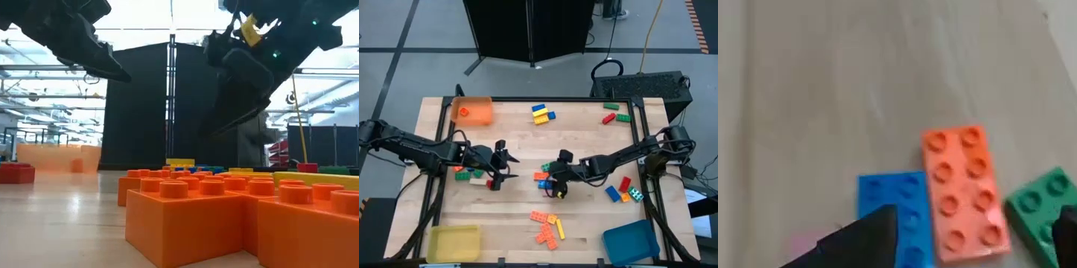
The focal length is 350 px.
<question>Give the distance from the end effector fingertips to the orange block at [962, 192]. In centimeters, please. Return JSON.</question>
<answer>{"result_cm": 5}</answer>
